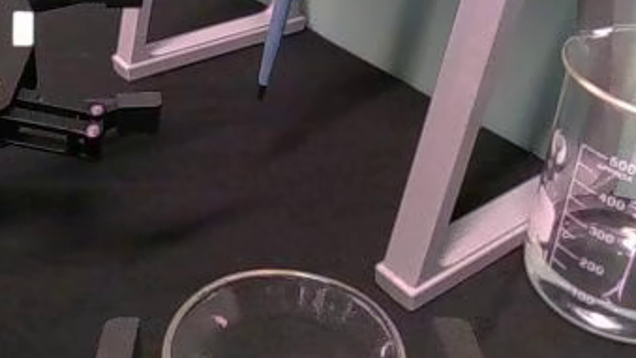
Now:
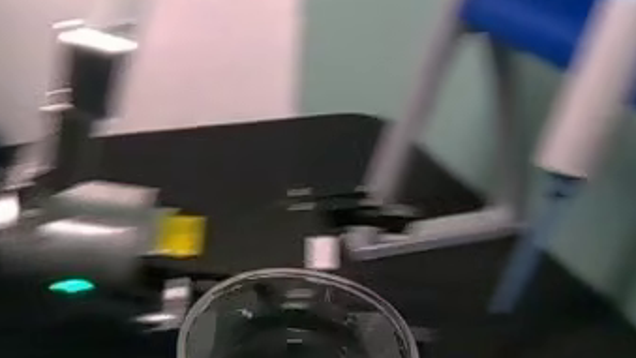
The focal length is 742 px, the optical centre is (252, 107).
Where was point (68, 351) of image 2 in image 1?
out of view
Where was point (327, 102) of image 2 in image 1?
out of view
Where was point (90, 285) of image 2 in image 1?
out of view
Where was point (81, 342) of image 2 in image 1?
out of view
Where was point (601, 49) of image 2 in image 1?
out of view
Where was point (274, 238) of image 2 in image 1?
out of view
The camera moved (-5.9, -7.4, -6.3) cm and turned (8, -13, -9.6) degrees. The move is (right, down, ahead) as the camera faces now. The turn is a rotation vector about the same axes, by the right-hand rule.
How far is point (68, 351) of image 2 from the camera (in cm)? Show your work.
Same point in image 1: out of view, so can't triangulate
Estimated depth ≈ 49.1 cm
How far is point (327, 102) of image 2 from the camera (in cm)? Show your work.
Same point in image 1: out of view, so can't triangulate
Estimated depth ≈ 106.2 cm
